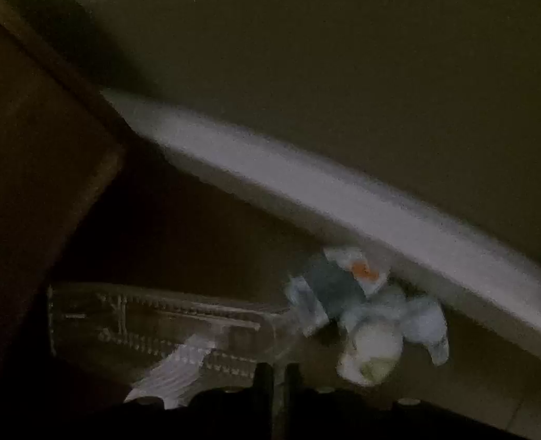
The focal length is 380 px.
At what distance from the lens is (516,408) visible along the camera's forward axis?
0.357 m

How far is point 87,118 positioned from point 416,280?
0.403 m

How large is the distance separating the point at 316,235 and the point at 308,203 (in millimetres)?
77

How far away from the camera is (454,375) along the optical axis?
0.394m

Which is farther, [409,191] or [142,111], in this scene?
[142,111]

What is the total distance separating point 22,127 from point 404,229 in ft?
1.298

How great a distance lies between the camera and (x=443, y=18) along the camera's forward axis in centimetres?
16.8

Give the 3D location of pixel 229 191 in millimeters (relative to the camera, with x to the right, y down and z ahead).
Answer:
(-56, -39, 555)

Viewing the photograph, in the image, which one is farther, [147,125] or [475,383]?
[147,125]

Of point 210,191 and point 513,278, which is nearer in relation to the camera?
point 513,278

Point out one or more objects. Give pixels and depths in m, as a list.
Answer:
- white baseboard [339, 198]: 0.419 m

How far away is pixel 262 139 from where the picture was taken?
45.6 centimetres

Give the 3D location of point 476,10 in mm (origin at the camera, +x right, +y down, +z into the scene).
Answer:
(92, -101, 150)

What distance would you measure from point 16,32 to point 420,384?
54.3 centimetres

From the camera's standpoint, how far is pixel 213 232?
0.544m

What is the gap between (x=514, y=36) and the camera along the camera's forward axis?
5.86 inches

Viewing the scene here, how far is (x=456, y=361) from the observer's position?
39.9 cm

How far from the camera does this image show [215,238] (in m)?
0.540
